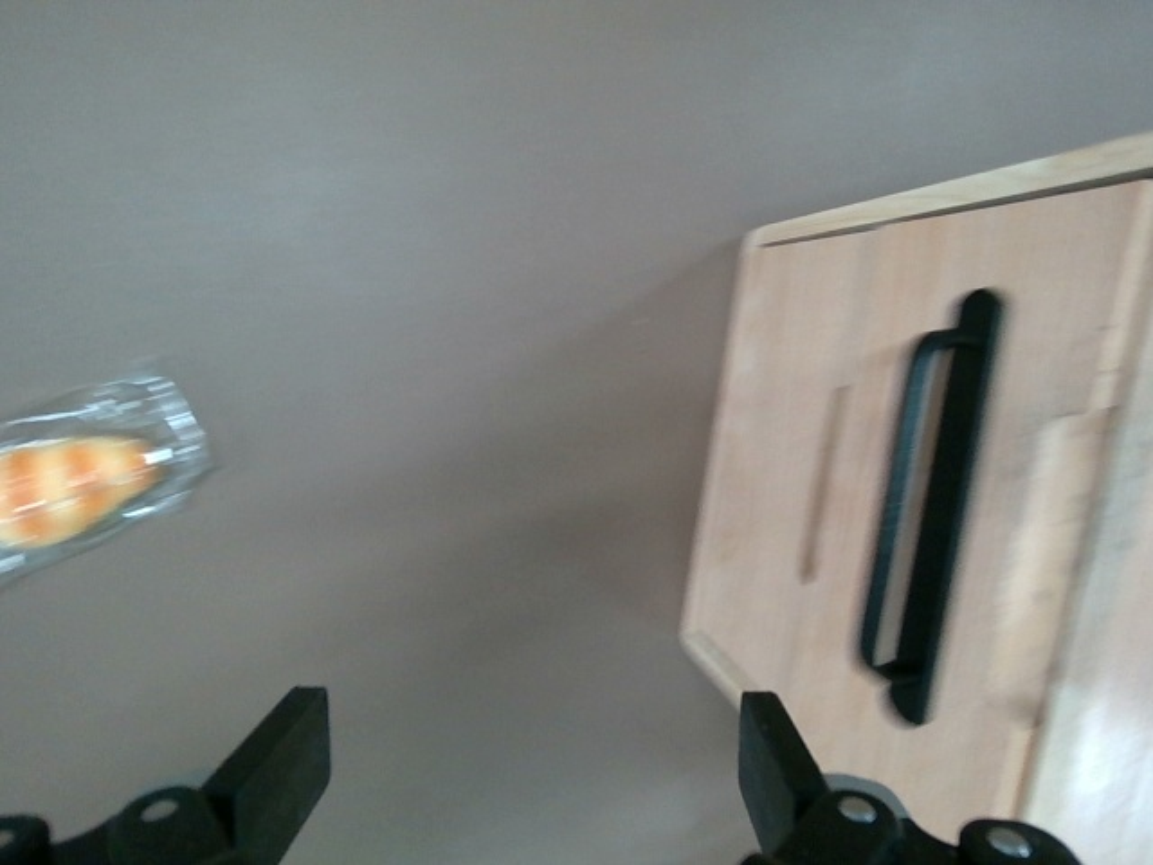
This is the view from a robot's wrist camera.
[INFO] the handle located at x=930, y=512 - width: 1.4 in
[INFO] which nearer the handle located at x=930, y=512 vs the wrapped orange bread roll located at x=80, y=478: The handle
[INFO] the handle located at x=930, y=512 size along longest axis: 7.1 in
